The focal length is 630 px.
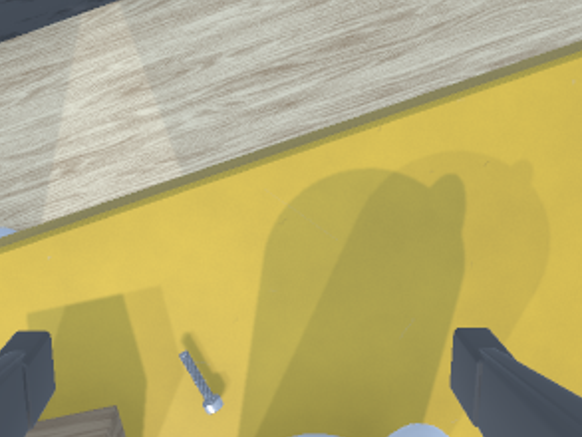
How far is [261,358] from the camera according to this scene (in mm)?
250

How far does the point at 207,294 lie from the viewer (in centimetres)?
24.2

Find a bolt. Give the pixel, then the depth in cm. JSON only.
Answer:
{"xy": [209, 400], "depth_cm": 24.7}

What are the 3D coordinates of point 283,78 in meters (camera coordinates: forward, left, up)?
(0.885, 0.012, 0.196)

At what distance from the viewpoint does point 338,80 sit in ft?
2.928

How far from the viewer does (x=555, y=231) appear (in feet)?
0.810

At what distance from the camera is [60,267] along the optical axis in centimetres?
23.4

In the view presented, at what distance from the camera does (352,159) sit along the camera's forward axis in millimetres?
234

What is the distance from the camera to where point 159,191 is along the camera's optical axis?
237 mm

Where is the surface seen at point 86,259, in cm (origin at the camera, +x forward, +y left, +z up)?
(23.5, 7.7, -1.5)

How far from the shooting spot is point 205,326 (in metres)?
0.245
